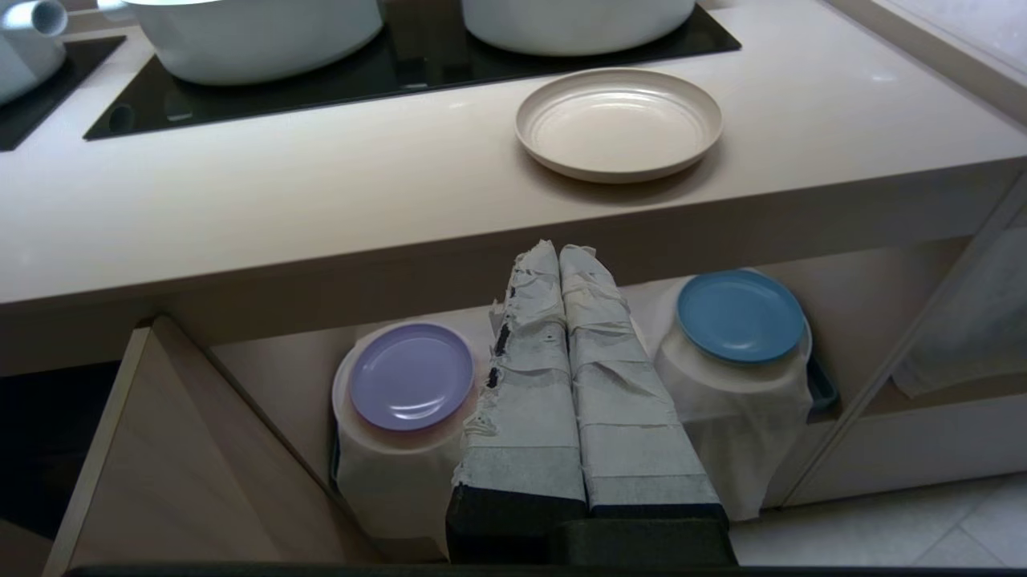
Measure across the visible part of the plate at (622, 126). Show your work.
Physical span ≈ 20.0 cm
Endpoints: (515, 126), (722, 126)
Apparent span = 722 - 515 = 207 px
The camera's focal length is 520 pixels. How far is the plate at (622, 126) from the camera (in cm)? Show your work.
Depth = focal length · physical span / apparent span = 520 · 20.0 / 207 = 50.2 cm
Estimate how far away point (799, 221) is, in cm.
48.7
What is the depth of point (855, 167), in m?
0.47
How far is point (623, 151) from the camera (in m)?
0.51
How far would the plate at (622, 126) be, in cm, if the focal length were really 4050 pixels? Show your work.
Depth = focal length · physical span / apparent span = 4050 · 20.0 / 207 = 391.3 cm
